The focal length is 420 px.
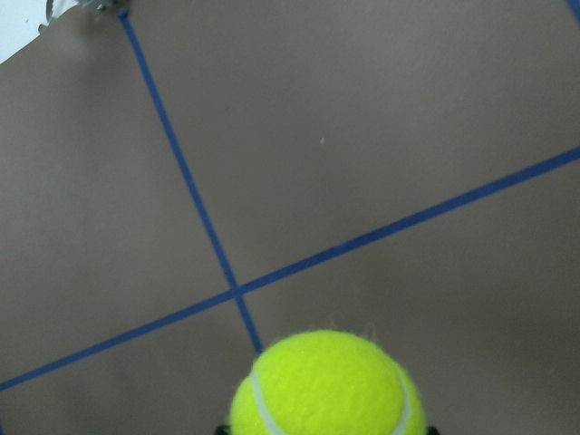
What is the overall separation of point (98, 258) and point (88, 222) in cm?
4.6

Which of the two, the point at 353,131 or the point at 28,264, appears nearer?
the point at 353,131

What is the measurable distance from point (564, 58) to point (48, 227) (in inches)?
22.77

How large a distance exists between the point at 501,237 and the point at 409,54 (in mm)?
186

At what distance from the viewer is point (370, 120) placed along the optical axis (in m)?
0.401

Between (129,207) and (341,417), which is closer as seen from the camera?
(341,417)

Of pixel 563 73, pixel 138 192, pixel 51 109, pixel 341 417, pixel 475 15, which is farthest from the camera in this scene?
pixel 51 109

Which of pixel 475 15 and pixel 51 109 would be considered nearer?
pixel 475 15

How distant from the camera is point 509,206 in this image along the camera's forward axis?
361 millimetres

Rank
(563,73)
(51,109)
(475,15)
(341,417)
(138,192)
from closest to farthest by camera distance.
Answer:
(341,417) < (563,73) < (475,15) < (138,192) < (51,109)

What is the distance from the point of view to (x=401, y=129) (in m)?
0.391

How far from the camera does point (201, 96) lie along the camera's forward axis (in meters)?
0.459

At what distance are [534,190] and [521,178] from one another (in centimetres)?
1.5

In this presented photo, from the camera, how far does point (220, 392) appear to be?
44.6 cm

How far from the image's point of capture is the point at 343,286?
0.406 meters

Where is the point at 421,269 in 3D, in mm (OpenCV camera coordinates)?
(122, 48, 383)

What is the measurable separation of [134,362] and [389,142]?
371mm

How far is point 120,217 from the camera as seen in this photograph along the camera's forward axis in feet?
1.609

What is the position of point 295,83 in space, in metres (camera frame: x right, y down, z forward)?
(0.007, -0.135, 0.425)

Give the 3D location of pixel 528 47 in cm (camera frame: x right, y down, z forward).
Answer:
(20.6, -14.5, 35.9)

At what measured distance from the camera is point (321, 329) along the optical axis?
1.349 feet

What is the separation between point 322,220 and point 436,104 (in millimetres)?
150

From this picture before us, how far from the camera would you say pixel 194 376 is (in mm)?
456
